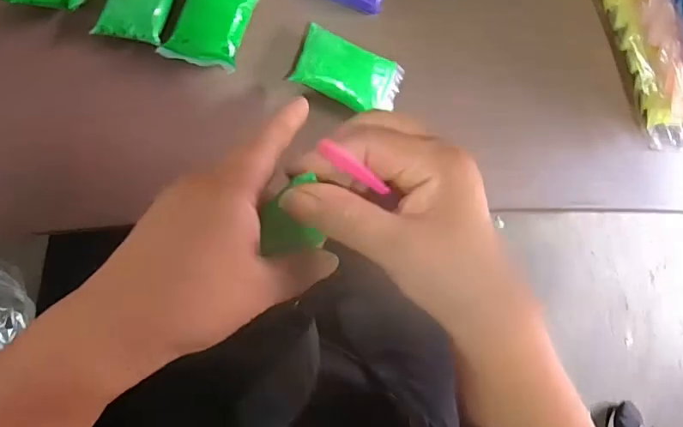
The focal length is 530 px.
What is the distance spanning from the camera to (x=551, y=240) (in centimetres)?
117.9

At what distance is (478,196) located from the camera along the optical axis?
253mm

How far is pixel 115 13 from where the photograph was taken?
322 mm

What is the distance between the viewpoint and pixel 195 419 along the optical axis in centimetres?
26.5

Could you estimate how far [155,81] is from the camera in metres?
0.342

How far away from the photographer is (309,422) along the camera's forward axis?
0.974ft

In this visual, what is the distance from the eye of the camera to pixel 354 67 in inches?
14.25
